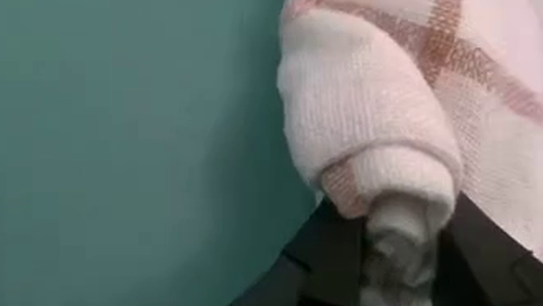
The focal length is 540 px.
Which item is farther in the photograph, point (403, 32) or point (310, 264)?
point (403, 32)

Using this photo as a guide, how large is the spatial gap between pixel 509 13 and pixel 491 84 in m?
0.022

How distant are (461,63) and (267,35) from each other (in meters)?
0.050

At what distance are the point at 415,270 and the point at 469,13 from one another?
0.064 metres

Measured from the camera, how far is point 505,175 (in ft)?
0.386

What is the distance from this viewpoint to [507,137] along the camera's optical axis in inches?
4.68

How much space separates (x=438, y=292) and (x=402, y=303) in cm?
1.7

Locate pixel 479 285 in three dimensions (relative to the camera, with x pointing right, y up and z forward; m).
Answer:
(0.026, -0.016, 0.063)

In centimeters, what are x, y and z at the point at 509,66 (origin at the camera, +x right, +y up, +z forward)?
(5.7, 2.0, 11.9)

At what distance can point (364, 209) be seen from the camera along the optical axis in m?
0.088

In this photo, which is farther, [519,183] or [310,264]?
[519,183]

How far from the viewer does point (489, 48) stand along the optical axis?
0.386 ft

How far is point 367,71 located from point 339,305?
49mm

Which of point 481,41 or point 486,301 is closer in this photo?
point 486,301

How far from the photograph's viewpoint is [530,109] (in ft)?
0.399

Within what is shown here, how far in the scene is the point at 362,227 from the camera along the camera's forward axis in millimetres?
88

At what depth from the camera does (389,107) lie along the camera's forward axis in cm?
9.2

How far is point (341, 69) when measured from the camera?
0.099m

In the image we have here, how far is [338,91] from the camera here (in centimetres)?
9.6

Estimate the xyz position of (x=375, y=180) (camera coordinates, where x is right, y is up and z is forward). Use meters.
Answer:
(0.017, -0.004, 0.085)
